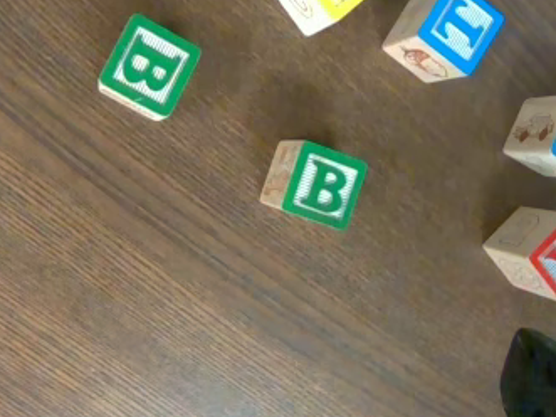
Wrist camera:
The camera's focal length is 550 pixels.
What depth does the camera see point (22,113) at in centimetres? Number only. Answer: 21.3
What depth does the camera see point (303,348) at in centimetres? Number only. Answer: 26.3
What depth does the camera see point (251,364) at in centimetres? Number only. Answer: 25.6
